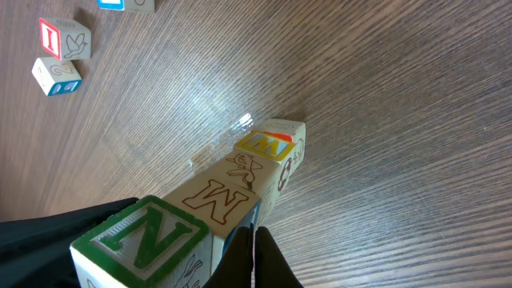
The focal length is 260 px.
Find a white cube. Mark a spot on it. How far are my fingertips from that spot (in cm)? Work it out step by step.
Where the fingertips would meet: at (252, 238), depth: about 9.5 cm
White cube: at (56, 74), depth: about 27.2 cm
Ahead = object depth - fingertip depth = 27.2 - 9.5 = 17.7 cm
Right of the fingertips: about -20.9 cm
Down from the fingertips: about -10.8 cm
Distance = sqrt(ahead^2 + right^2 + down^2) = sqrt(17.7^2 + (-20.9)^2 + (-10.8)^2) = 29.4 cm
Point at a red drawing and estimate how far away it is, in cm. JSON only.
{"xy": [210, 196], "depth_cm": 10.3}
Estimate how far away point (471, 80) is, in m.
0.135
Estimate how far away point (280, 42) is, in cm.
17.5
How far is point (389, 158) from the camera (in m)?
0.168
